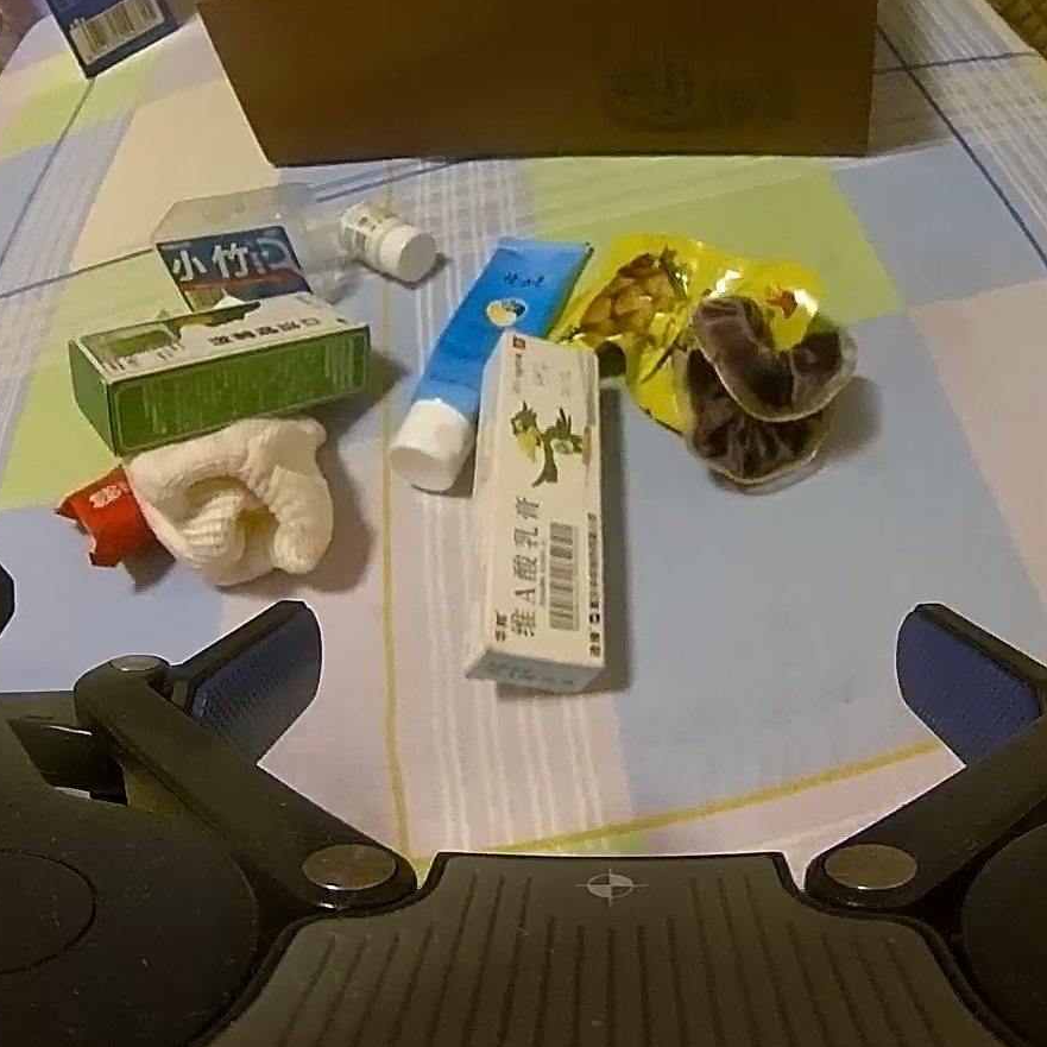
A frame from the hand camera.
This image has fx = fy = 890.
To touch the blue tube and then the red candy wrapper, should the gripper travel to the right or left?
left
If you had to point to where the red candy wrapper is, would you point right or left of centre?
left
